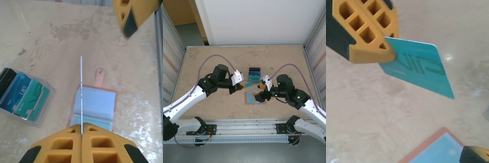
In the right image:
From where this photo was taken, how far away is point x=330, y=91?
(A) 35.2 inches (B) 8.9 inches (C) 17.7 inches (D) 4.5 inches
C
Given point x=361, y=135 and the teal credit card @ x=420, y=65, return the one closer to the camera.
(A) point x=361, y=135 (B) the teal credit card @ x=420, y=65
B
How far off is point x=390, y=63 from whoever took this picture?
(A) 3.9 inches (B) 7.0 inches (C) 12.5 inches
B
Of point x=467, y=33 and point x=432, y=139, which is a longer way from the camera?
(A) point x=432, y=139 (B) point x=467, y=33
B
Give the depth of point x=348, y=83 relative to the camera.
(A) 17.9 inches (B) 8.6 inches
A
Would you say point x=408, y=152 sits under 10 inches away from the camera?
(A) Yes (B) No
B
